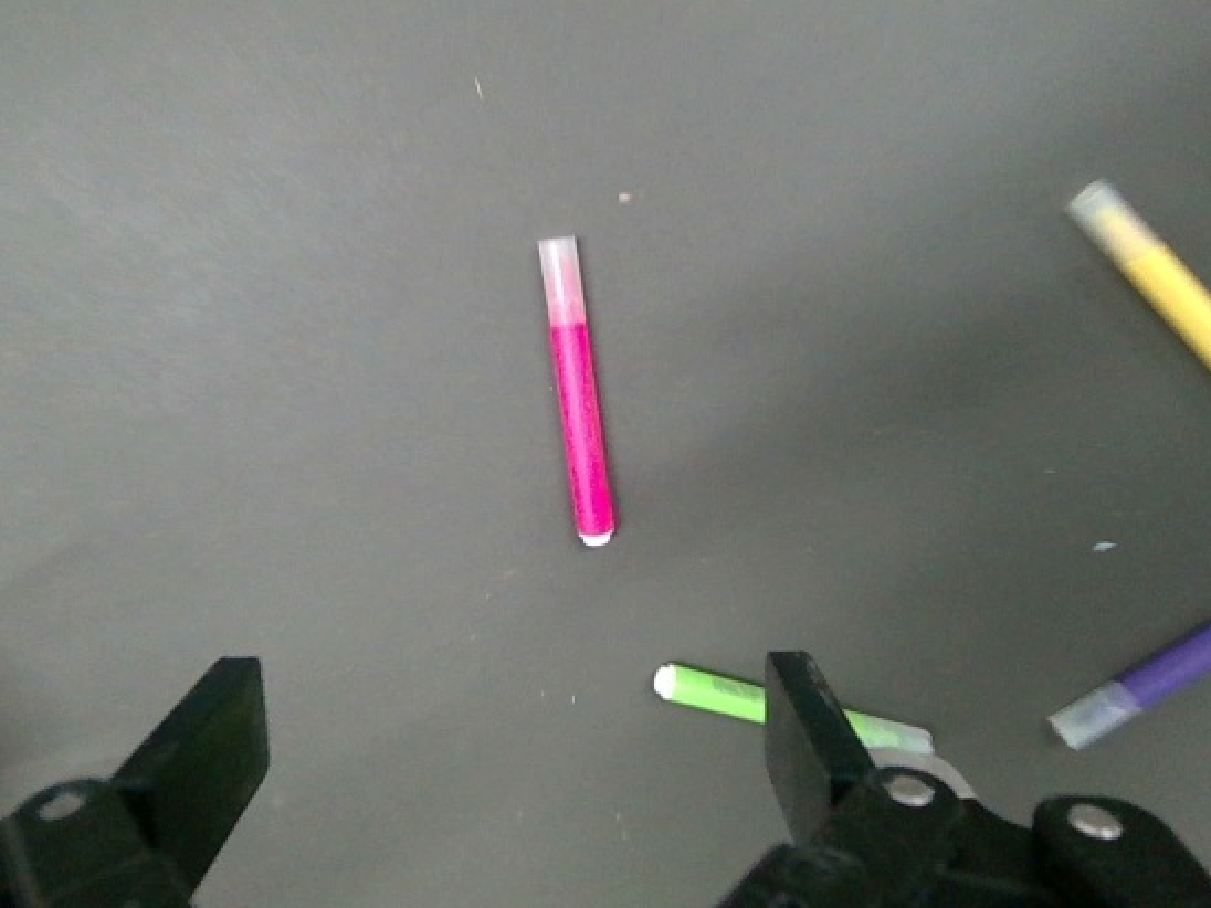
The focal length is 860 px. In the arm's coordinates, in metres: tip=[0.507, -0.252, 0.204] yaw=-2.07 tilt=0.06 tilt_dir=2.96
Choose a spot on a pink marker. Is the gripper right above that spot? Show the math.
Pink marker: pixel (582, 431)
Where the gripper would land: (540, 459)
Offset right in the picture ≈ 0.018 m
Offset up in the picture ≈ 0.015 m
Picture right, in the arm's axes = (cos(yaw), sin(yaw)) = (cos(-2.07), sin(-2.07)) = (-0.479, -0.878)
Picture up, in the arm's axes = (-sin(yaw), cos(yaw)) = (0.878, -0.479)
Move = offset right × picture right + offset up × picture up = 0.018 × (-0.479, -0.878) + 0.015 × (0.878, -0.479) = (0.005, -0.023) m
New position = tip + move = (0.507, -0.252) + (0.005, -0.023) = (0.512, -0.275) m
Length of the move = √(0.005² + (-0.023)²) = 0.024 m
Lined up (within 0.02 m)? 0.024 ≥ 0.02, so no
